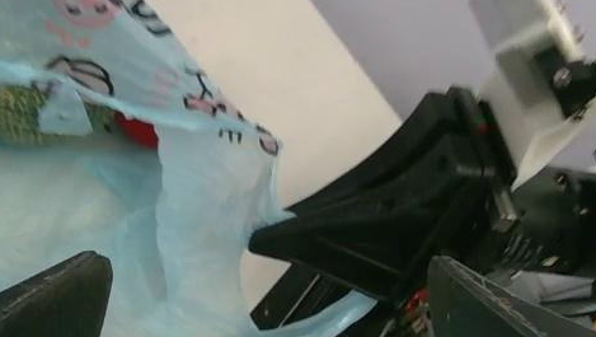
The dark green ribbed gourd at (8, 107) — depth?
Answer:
about 32.1 centimetres
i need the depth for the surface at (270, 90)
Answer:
about 59.9 centimetres
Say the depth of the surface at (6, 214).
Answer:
about 36.6 centimetres
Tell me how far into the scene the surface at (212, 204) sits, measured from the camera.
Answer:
about 32.9 centimetres
